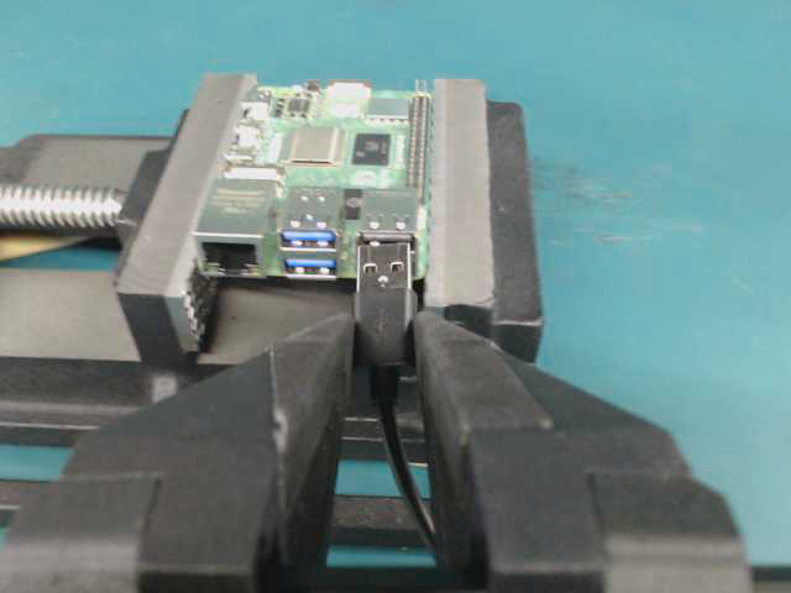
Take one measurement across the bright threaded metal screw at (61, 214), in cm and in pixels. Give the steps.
Physical size ~ 1.3 cm
Endpoints: (61, 230), (63, 187)
Apparent size = sqrt((63 - 61)**2 + (230 - 187)**2) = 43 px
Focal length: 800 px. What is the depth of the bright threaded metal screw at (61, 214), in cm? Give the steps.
Distance = focal length * physical size / apparent size = 800 * 1.3 / 43 = 24.2 cm
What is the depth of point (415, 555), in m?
0.20
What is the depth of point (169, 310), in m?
0.19
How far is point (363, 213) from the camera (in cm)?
18.7
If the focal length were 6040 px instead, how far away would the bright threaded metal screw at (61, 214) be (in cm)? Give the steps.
Distance = focal length * physical size / apparent size = 6040 * 1.3 / 43 = 182.6 cm
